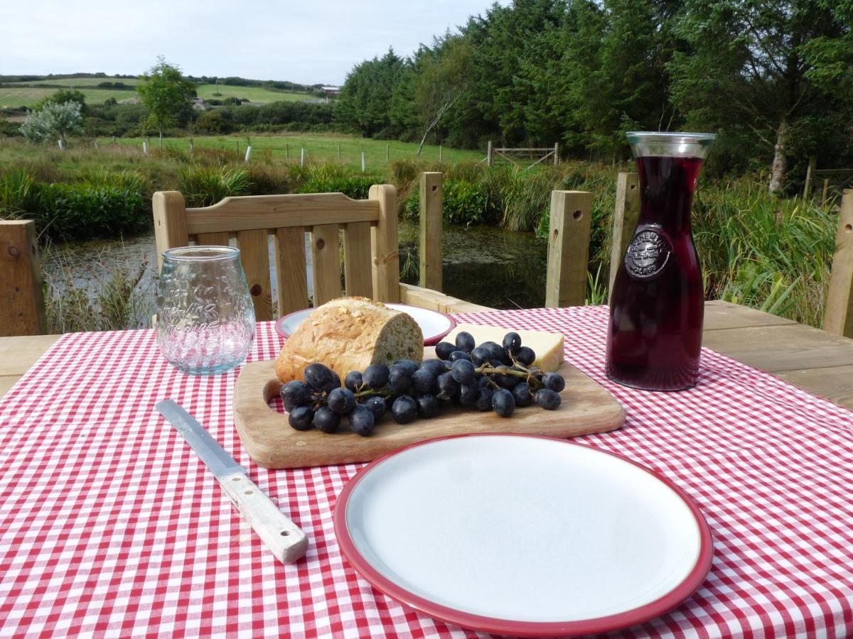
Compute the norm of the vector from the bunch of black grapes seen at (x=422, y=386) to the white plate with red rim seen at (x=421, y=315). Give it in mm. ~312 mm
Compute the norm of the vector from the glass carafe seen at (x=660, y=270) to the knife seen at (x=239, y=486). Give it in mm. ~420 mm
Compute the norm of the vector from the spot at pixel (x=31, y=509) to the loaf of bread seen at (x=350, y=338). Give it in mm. ~294 mm
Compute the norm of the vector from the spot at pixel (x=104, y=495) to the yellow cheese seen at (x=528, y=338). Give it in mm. ~418 mm
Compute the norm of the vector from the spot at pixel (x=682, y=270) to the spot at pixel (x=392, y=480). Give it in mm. ~344 mm
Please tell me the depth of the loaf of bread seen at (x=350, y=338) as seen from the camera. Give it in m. Estimated at 0.773 m.
